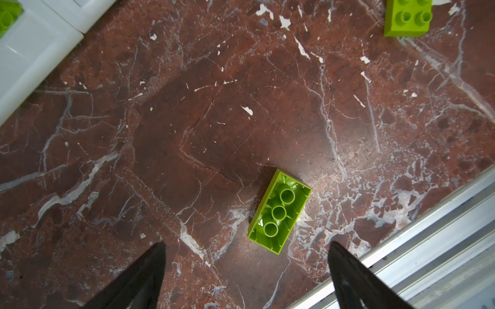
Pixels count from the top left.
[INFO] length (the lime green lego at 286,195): 64mm
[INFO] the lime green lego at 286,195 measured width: 35mm
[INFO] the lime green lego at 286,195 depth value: 157mm
